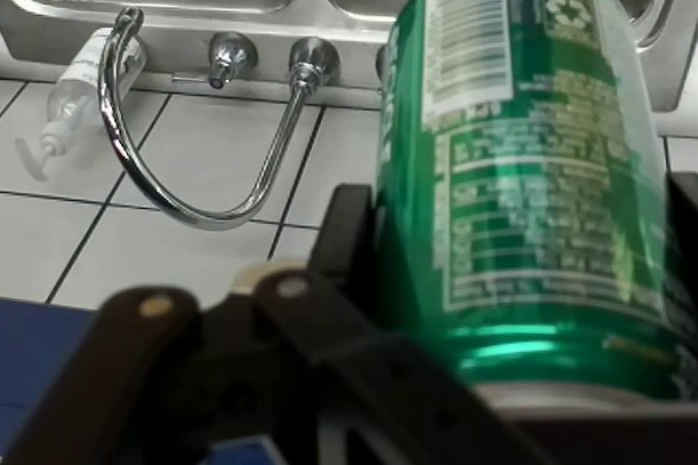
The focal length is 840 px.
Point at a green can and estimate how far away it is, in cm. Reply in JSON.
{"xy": [530, 176], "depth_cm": 13.6}
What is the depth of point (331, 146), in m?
0.967
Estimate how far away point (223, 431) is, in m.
0.117
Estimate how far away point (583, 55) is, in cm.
15.7
